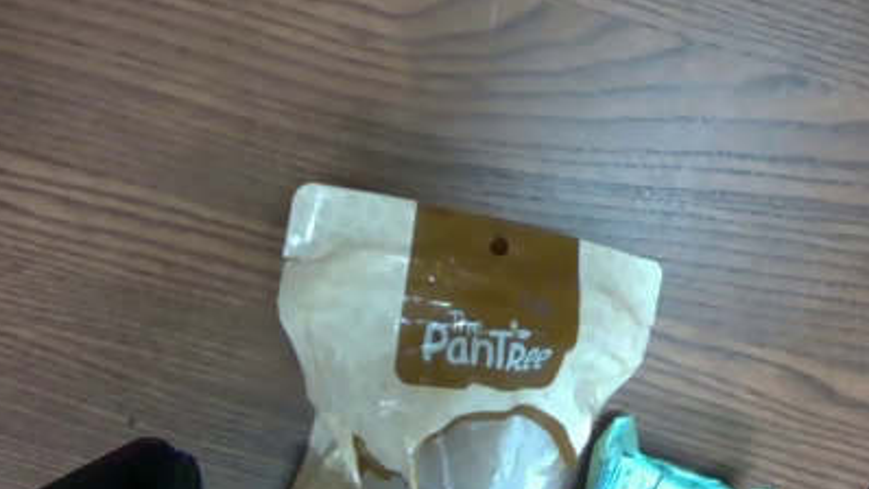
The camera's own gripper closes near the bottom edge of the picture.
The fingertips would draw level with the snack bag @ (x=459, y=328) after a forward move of 140 mm.
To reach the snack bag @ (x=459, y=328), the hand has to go left.
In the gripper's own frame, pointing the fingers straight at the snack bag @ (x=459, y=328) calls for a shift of 23 mm left and 69 mm down.
